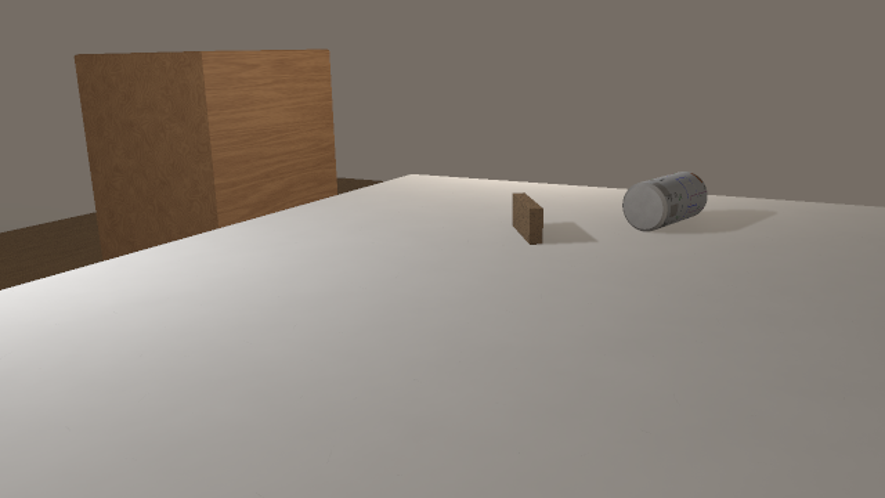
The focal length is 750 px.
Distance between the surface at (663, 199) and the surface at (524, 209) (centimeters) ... 18.0
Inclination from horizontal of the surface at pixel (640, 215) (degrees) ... 90
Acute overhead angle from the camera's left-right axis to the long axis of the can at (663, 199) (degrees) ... 46
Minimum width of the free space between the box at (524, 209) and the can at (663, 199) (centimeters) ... 12.5
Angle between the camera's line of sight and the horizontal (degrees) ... 15
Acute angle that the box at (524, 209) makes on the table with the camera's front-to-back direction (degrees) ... 6
